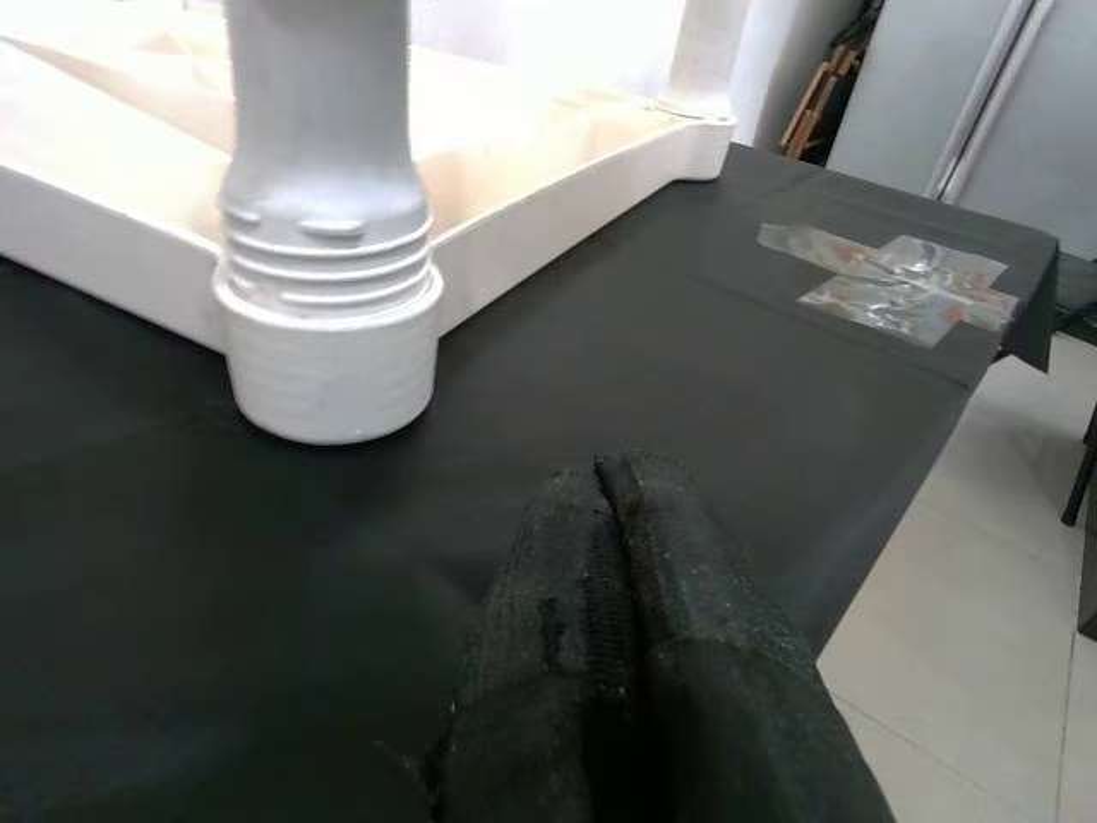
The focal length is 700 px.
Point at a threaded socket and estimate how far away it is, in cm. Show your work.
Pixel: (335, 381)
Opposite edges: (225, 351), (435, 356)
Size in the image = √((435 - 225)² + (356 - 351)²) = 210 px
True size ≈ 6.3 cm
Depth = focal length × true size / size in the image = 700 × 6.3 / 210 = 21.0 cm
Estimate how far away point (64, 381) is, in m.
0.233
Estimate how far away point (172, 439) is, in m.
0.215
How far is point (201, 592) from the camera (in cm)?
17.1
